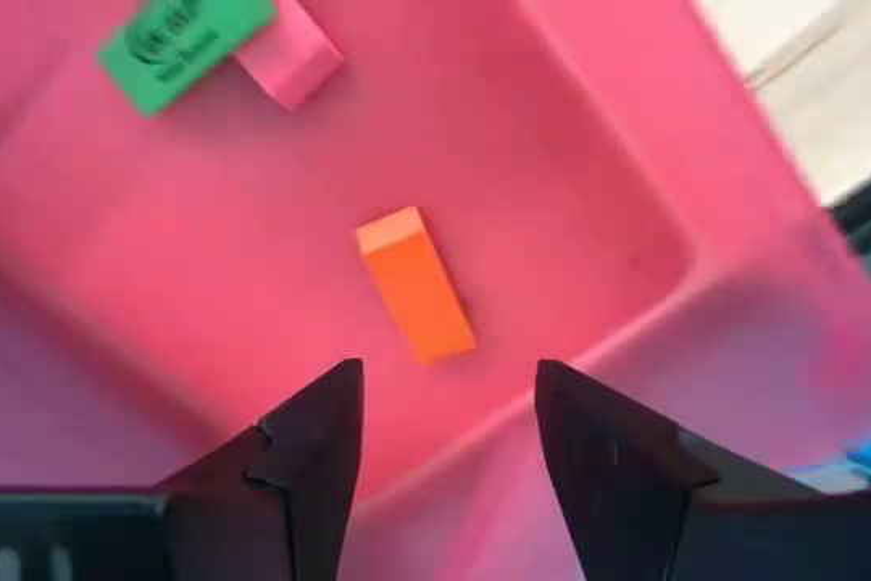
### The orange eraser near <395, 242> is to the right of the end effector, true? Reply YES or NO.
NO.

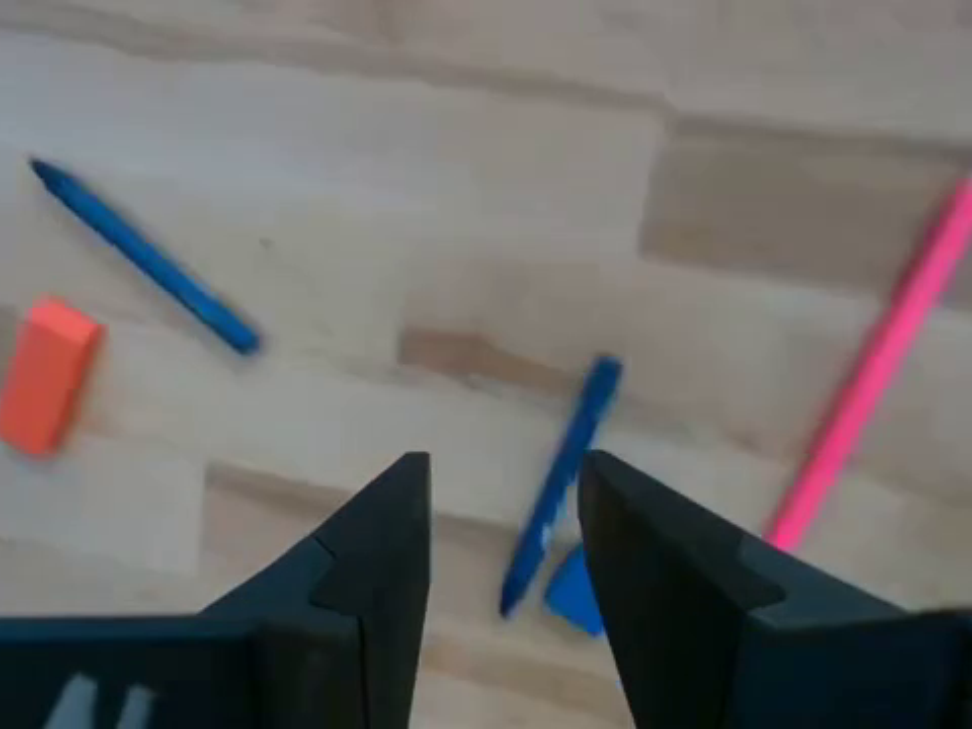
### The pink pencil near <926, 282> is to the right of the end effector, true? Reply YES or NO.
YES.

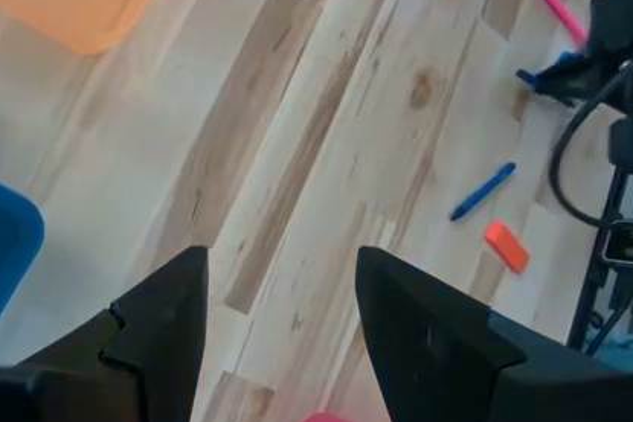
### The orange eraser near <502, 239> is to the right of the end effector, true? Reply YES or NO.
YES.

